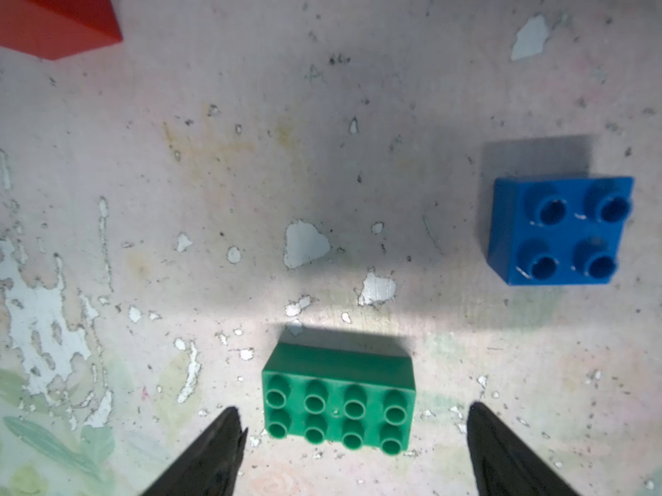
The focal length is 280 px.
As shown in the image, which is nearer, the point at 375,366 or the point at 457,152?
the point at 457,152

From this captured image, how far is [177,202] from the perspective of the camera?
0.124 metres

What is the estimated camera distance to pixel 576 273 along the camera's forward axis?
0.087 m

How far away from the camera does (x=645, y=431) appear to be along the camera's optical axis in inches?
4.56

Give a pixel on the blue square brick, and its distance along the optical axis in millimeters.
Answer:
(557,230), 85 millimeters

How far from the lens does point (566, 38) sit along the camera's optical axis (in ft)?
0.279

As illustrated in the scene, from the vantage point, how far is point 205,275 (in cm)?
13.2

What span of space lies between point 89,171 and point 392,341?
0.150 m

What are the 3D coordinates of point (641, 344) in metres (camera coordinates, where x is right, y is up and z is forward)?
(0.128, -0.037, 0.106)

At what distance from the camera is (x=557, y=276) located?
0.086m

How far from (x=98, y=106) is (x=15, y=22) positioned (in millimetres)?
29

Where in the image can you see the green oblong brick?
(338, 404)

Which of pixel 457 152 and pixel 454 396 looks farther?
pixel 454 396

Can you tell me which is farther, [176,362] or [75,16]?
[176,362]

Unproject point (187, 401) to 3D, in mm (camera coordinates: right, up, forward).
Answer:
(-79, -79, 157)

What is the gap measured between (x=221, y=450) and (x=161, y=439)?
125mm

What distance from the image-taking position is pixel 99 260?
0.140 meters

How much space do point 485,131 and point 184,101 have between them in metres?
0.112

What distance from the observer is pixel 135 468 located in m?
0.181
